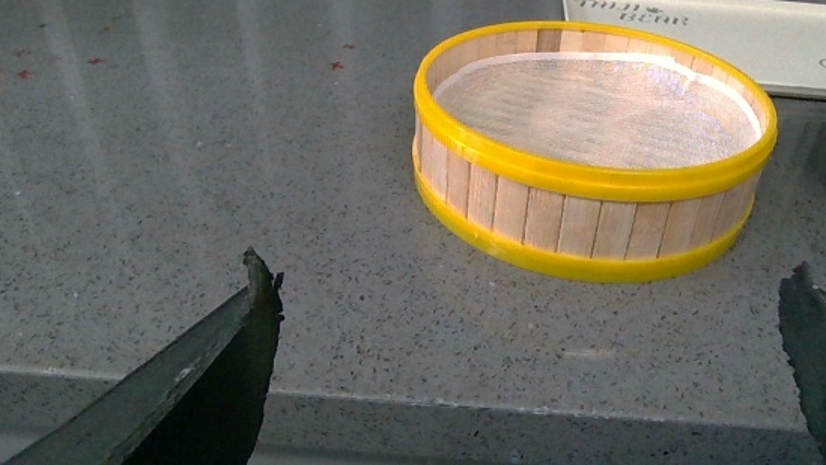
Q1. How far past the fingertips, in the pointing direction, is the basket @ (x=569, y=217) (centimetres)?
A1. 16.7 centimeters forward.

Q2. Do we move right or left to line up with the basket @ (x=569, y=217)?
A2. Looks like right.

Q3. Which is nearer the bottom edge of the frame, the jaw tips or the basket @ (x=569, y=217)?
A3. The jaw tips are closer to the bottom edge than the basket @ (x=569, y=217).

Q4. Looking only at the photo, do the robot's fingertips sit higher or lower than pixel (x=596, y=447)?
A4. In the photo, the robot's fingertips appear higher than pixel (x=596, y=447).

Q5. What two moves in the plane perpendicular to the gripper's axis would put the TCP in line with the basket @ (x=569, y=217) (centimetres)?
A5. Move 4.0 centimeters right and 9.6 centimeters down.

